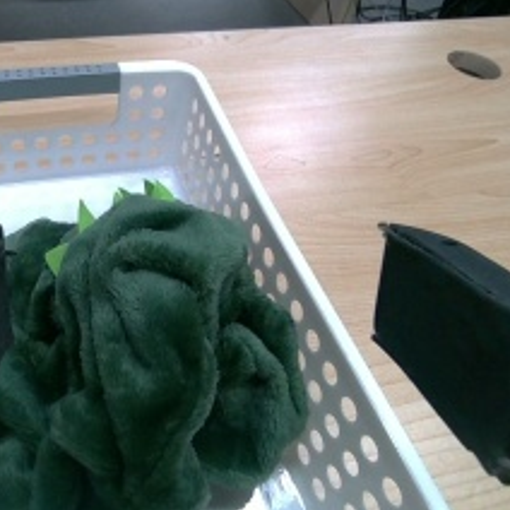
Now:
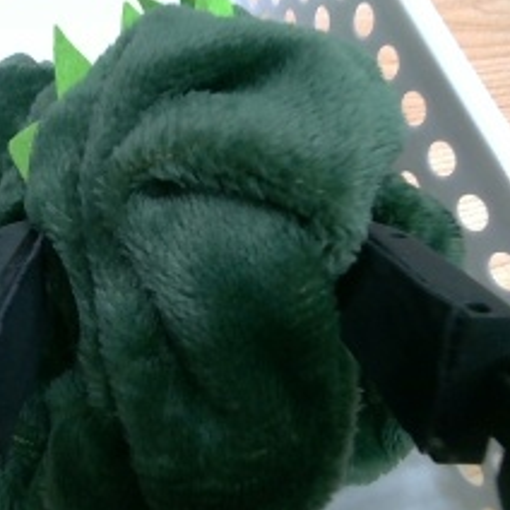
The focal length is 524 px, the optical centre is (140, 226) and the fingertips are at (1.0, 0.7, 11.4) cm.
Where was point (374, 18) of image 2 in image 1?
[249, 210]
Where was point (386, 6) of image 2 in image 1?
[253, 204]
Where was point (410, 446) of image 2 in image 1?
[274, 460]
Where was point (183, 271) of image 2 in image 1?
[134, 299]
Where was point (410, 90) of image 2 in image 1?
[266, 247]
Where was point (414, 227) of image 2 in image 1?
[267, 318]
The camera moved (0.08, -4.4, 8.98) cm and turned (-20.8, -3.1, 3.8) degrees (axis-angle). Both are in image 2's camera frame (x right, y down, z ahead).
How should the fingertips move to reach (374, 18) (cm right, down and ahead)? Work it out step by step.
Match in image 1: (249, 210)
Lens distortion: small
With the camera's turn undone = (249, 210) rotated by (20.8, 3.1, -3.8) degrees = (282, -2)
Parallax in x = 282 − 374 = -92 px
Pixels from centre = 282 − 140 = 142 px
Depth = (focal length × move right − pixels from centre × move ahead) ÷ parallax = (524 × 0.08 − 142 × 8.98) ÷ (-92) = (41.92 − 1275.16) ÷ (-92) = -1233.24 ÷ (-92) = 13.4 cm
Right of the camera = (x − centre x) × depth ÷ focal length = (374 − 140) × 13.4 ÷ 524 = 6.0 cm
Down from the camera = (y − centre y) × depth ÷ focal length = (18 − 226) × 13.4 ÷ 524 = -5.3 cm
From the fingertips = (right, down, depth) − fingertips = (6.0, -5.3, 13.4) − (1.0, 0.7, 11.4) = (5.0, -6.0, 2.0) cm
Between the fingers? no
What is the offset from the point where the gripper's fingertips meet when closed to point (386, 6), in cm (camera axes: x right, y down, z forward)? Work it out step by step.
Match in image 1: (253, 204)
Lens distortion: small
With the camera's turn undone = (253, 204) rotated by (20.8, 3.1, -3.8) degrees = (286, -10)
Parallax in x = 286 − 386 = -100 px
Pixels from centre = 286 − 140 = 146 px
Depth = (focal length × move right − pixels from centre × move ahead) ÷ parallax = (524 × 0.08 − 146 × 8.98) ÷ (-100) = (41.92 − 1311.08) ÷ (-100) = -1269.16 ÷ (-100) = 12.7 cm
Right of the camera = (x − centre x) × depth ÷ focal length = (386 − 140) × 12.7 ÷ 524 = 6.0 cm
Down from the camera = (y − centre y) × depth ÷ focal length = (6 − 226) × 12.7 ÷ 524 = -5.3 cm
From the fingertips = (right, down, depth) − fingertips = (6.0, -5.3, 12.7) − (1.0, 0.7, 11.4) = (5.0, -6.0, 1.3) cm
Between the fingers? no
